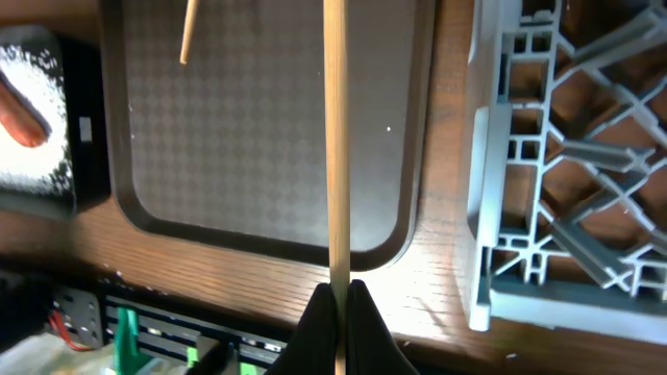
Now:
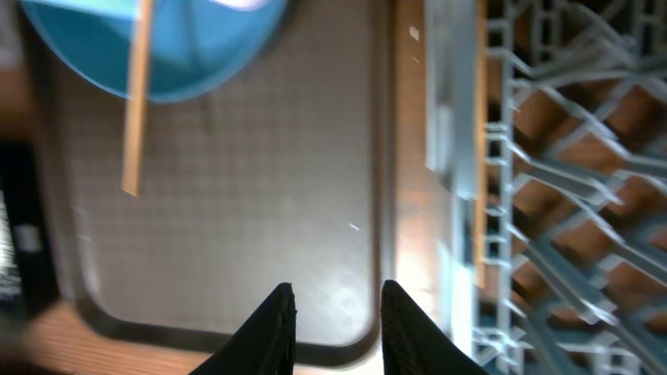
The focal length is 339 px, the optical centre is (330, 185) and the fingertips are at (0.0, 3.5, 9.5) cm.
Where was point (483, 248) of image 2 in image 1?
[516, 148]
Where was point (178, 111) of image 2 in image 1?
[229, 11]
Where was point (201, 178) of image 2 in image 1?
[246, 80]
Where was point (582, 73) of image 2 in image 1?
out of view
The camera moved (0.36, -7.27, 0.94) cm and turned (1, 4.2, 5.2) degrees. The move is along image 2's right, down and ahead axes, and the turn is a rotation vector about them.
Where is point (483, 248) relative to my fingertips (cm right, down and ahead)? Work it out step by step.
Match in image 1: (516, 148)
Lens distortion: small
Corrected for the turn = (516, 148) rotated by (-1, -4.2, -5.2) degrees = (481, 140)
Shift in y = 140 - 248 = -108 px
Pixels from centre = 140 - 185 = -45 px
Depth = (focal length × move down - pixels from centre × move ahead) / shift = (339 × (-7.27) - (-45) × 0.94) / (-108) = (-2464.53 - (-42.3)) / (-108) = -2422.23 / (-108) = 22.4 cm
Right of the camera = (x - centre x) × depth / focal length = (483 - 330) × 22.4 / 339 = 10.1 cm
Down from the camera = (y - centre y) × depth / focal length = (248 - 185) × 22.4 / 339 = 4.2 cm
Offset = (right, down, depth) - fingertips = (10.1, 4.2, 22.4) - (0.0, 3.5, 9.5) = (10.1, 0.7, 12.9) cm
Would the fingertips close on that exact spot? no
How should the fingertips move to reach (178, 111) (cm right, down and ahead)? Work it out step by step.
Match in image 1: (229, 11)
Lens distortion: small
Corrected for the turn = (229, 11) rotated by (-1, -4.2, -5.2) degrees = (187, 25)
Shift in y = 25 - 111 = -86 px
Pixels from centre = 25 - 185 = -160 px
Depth = (focal length × move down - pixels from centre × move ahead) / shift = (339 × (-7.27) - (-160) × 0.94) / (-86) = (-2464.53 - (-150.4)) / (-86) = -2314.13 / (-86) = 26.9 cm
Right of the camera = (x - centre x) × depth / focal length = (178 - 330) × 26.9 / 339 = -12.1 cm
Down from the camera = (y - centre y) × depth / focal length = (111 - 185) × 26.9 / 339 = -5.9 cm
Offset = (right, down, depth) - fingertips = (-12.1, -5.9, 26.9) - (0.0, 3.5, 9.5) = (-12.1, -9.4, 17.4) cm
Would the fingertips close on that exact spot? no
